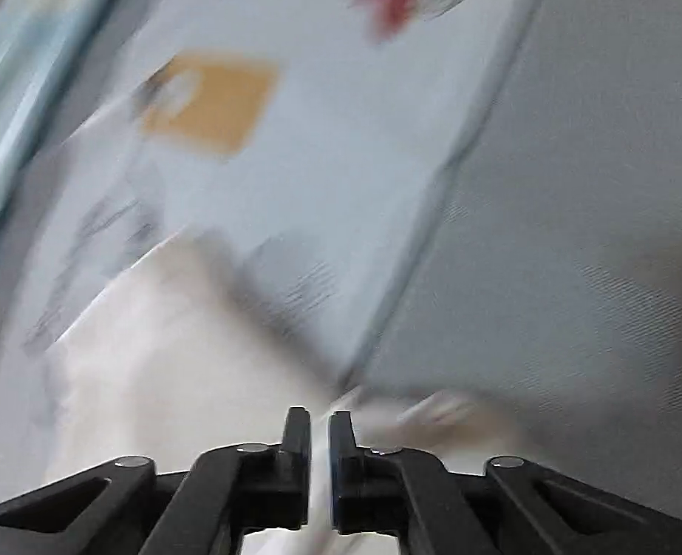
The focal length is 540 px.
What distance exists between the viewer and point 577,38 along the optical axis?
0.209 m

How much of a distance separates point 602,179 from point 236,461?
16.8 cm

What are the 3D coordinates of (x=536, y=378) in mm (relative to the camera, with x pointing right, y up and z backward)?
(70, -36, -188)

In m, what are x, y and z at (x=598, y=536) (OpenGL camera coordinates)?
(0.035, -0.034, -0.062)

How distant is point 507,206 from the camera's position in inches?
8.30

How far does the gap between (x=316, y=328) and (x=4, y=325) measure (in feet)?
1.092

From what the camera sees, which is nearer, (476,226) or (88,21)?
(476,226)

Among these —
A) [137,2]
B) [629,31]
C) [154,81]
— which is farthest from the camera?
[137,2]

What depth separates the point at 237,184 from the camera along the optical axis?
29.6 cm

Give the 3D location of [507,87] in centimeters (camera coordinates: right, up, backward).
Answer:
(7.2, 8.2, -22.2)

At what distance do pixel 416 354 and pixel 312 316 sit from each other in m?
0.054

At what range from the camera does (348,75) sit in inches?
10.71

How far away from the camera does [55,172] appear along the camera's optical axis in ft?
1.395

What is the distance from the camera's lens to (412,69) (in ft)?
0.824

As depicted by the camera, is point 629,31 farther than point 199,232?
No

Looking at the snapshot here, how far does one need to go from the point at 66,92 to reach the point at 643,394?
508 millimetres

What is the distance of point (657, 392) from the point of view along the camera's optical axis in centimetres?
16.3

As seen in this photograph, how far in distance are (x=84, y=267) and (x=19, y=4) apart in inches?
17.72

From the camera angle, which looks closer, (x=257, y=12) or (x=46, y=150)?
(x=257, y=12)

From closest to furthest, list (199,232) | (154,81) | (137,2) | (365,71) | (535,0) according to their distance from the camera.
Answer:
(535,0)
(365,71)
(199,232)
(154,81)
(137,2)

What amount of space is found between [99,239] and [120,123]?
0.092m

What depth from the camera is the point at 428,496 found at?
0.081 metres

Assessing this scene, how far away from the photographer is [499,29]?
0.756 ft
